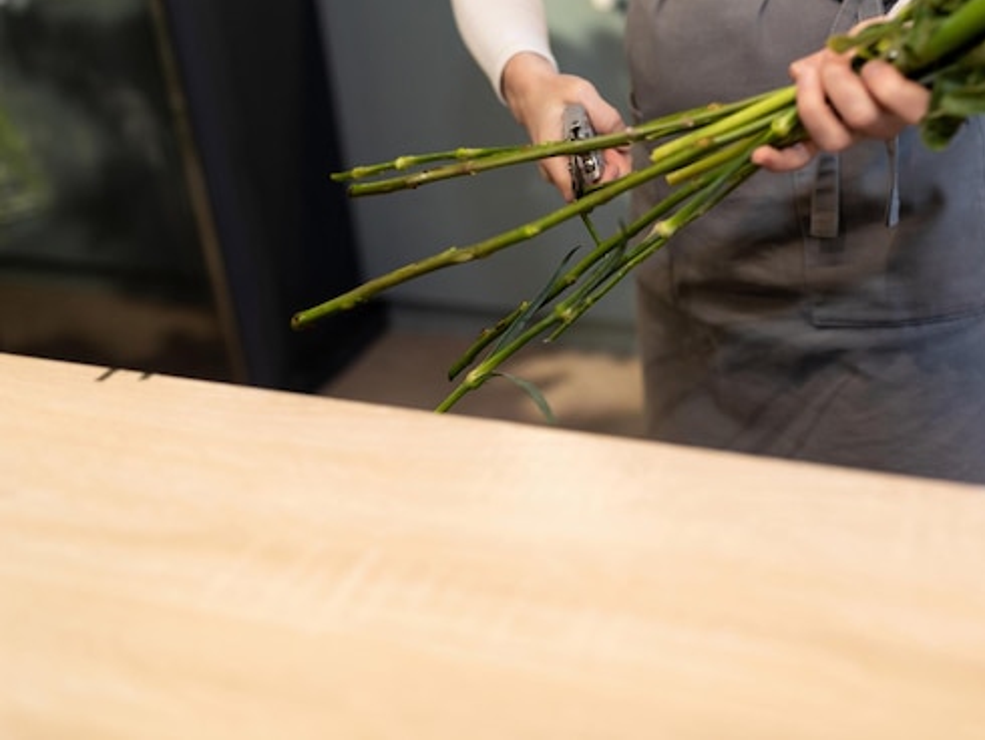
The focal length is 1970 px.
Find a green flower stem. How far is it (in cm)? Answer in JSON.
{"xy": [489, 244], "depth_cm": 175.1}
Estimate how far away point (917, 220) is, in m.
2.063
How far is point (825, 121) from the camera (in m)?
1.705
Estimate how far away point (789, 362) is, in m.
2.157
